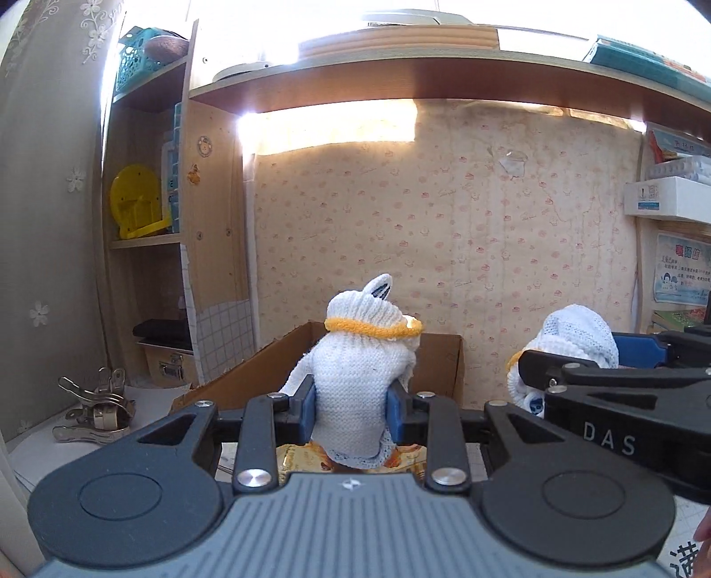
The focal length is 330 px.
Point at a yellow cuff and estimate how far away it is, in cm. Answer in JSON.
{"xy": [363, 328], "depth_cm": 14.5}
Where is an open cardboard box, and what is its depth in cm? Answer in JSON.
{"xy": [444, 359], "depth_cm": 43.7}
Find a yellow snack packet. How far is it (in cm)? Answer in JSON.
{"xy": [306, 458], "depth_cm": 25.8}
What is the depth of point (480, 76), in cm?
27.5
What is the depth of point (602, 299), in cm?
35.9
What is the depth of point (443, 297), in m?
0.431
